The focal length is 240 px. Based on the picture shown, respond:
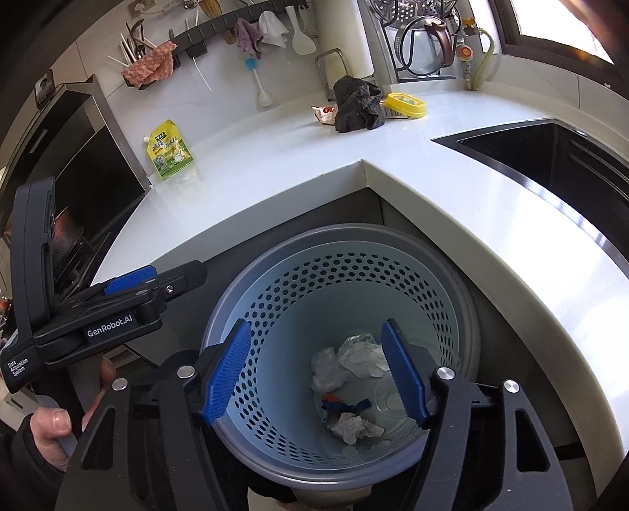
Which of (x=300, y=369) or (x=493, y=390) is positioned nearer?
(x=493, y=390)

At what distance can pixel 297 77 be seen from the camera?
1.967 ft

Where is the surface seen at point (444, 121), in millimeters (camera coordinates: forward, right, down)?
(287, 200, -229)

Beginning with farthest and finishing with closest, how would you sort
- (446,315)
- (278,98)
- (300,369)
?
(278,98)
(300,369)
(446,315)

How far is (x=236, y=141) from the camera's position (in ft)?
1.976

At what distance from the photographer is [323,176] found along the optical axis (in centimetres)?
24.9

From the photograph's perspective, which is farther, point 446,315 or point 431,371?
point 446,315

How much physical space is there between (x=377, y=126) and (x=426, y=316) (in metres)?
0.283

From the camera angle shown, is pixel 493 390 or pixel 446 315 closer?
pixel 493 390

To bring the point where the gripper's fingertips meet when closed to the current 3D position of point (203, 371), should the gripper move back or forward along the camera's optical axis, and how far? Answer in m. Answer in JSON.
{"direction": "back", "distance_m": 0.055}

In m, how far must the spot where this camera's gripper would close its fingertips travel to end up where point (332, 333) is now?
0.292

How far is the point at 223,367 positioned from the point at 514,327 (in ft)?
0.534

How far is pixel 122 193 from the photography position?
0.578m

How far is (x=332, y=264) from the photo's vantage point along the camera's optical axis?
0.314 metres

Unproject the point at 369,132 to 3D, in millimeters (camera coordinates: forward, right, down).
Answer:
(312, 80, -202)

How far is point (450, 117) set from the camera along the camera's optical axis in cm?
29.9

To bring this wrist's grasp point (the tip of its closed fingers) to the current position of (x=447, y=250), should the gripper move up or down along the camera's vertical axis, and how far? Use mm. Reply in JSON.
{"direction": "up", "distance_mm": 50}

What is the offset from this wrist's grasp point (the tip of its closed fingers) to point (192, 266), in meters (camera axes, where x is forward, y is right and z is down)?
(0.023, -0.087, -0.038)

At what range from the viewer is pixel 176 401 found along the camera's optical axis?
5.5 cm

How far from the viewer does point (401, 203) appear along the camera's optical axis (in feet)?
0.695

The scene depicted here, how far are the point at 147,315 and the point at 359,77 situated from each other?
619 millimetres

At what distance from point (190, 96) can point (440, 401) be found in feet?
2.851

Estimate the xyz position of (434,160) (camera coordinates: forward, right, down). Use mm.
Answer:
(206, 120, -109)

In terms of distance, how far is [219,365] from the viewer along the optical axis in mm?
77

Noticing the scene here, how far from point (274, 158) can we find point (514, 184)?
31.9cm

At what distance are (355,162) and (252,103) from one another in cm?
60.6

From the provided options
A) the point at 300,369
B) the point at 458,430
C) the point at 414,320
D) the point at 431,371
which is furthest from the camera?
the point at 300,369
